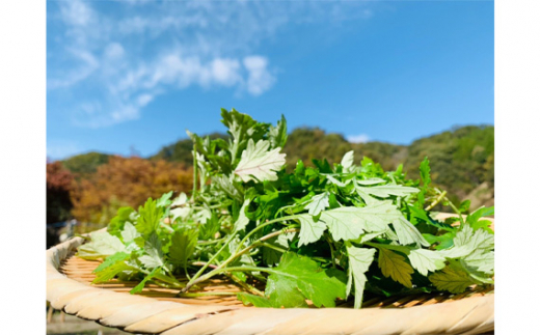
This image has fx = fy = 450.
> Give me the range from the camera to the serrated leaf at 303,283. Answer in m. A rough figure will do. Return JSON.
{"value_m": 0.31}
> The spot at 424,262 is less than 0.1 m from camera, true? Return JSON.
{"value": false}
